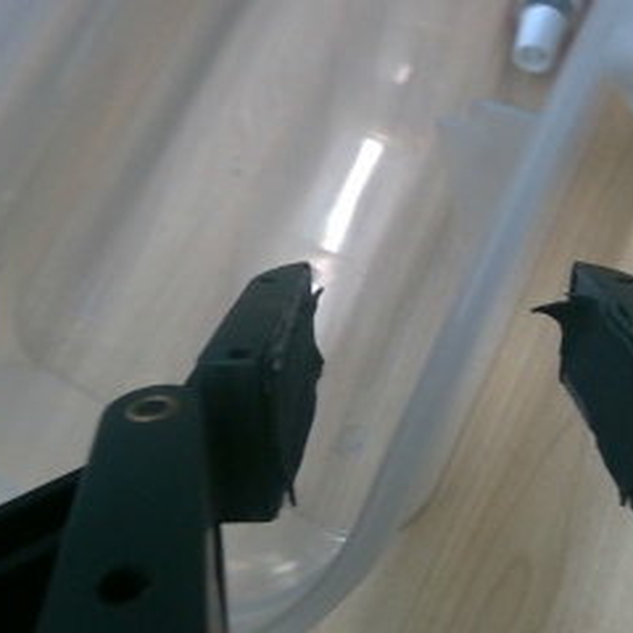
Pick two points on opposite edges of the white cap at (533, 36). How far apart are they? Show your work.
Actual size ≈ 1.4 cm
Endpoints: (517, 30), (557, 45)
Size in pixels = √((557 − 517)² + (45 − 30)²) = 43 px
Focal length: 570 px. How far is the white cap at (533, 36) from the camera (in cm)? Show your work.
Depth = focal length × actual size / size in pixels = 570 × 1.4 / 43 = 18.6 cm
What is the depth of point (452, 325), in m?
0.187
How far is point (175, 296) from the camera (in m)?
0.207
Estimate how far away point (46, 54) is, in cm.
24.8
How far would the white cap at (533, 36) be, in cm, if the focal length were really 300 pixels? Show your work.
Depth = focal length × actual size / size in pixels = 300 × 1.4 / 43 = 9.8 cm
